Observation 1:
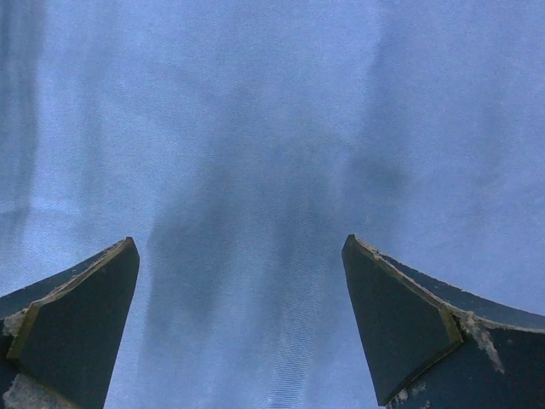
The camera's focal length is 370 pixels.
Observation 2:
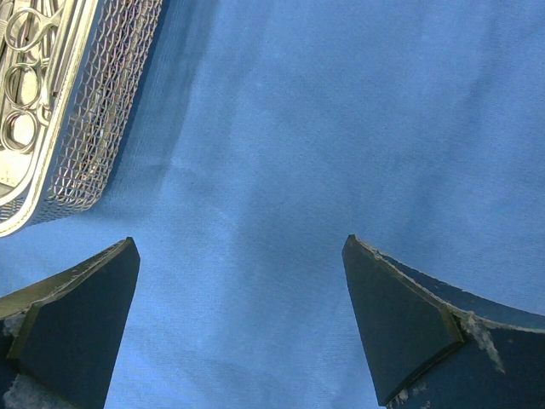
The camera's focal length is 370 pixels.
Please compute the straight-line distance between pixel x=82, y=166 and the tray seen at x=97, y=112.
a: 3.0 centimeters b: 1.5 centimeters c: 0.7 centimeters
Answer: a
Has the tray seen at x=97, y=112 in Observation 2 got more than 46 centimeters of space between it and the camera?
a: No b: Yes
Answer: a
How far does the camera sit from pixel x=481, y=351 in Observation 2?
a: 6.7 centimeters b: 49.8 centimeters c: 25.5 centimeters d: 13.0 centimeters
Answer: a
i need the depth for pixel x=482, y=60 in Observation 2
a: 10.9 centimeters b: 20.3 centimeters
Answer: b
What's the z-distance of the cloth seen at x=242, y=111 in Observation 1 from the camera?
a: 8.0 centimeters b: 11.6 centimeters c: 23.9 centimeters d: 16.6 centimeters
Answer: d
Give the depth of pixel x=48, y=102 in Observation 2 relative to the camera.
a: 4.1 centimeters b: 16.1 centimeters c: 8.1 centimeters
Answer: b
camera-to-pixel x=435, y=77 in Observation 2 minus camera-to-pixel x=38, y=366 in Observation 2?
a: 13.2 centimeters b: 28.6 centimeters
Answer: a
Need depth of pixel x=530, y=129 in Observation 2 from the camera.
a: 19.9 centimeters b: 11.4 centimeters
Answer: a
